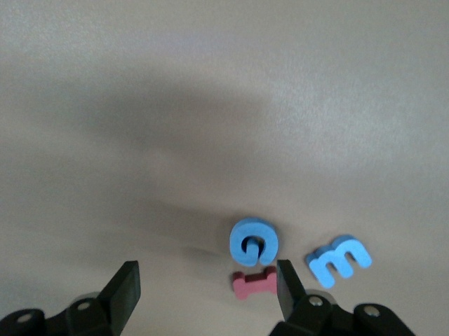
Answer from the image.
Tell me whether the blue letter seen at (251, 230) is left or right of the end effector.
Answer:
right
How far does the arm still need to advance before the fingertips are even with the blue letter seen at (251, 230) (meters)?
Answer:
about 0.014m
